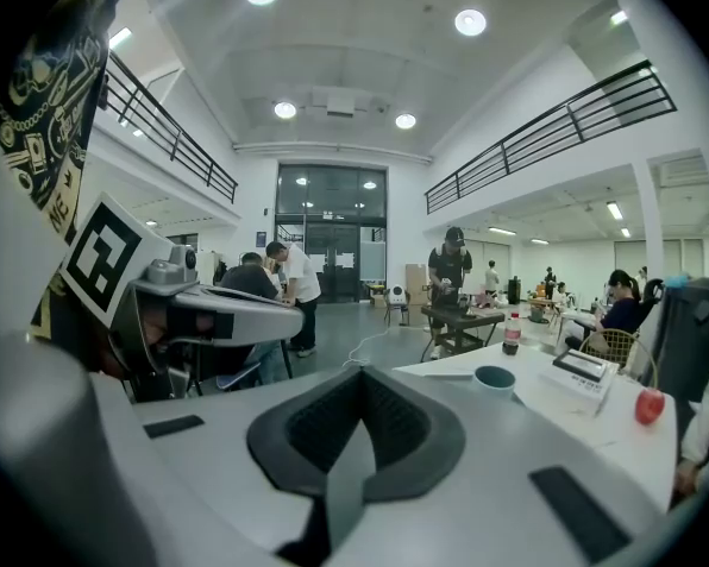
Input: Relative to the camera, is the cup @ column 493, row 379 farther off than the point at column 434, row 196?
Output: Nope
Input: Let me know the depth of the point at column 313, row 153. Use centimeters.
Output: 470.3 cm
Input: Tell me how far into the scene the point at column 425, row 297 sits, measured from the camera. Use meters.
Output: 5.343 m
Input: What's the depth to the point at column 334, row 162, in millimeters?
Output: 4937 mm
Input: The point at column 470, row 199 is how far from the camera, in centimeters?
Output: 331.4 cm
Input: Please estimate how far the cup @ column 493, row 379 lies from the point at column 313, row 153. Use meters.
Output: 6.257 m
